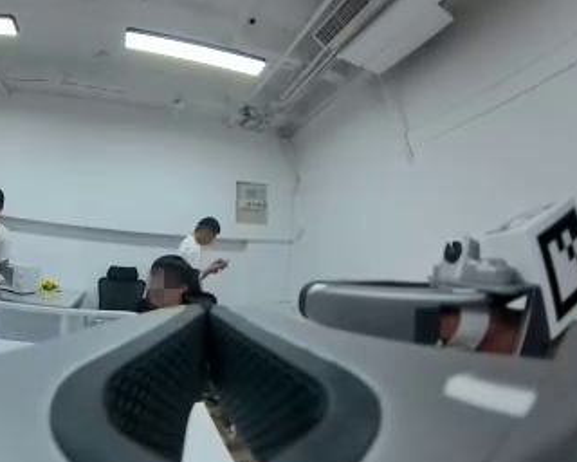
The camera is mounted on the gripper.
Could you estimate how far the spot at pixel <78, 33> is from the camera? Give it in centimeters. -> About 165.0 centimeters
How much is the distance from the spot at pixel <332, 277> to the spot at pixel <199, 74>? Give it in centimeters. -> About 274.4 centimeters
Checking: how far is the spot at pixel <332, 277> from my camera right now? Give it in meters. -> About 3.130 meters
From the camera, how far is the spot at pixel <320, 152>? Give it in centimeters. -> About 336.5 centimeters
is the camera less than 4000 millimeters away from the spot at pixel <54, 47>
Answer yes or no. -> Yes
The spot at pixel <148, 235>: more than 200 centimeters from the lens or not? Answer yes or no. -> Yes
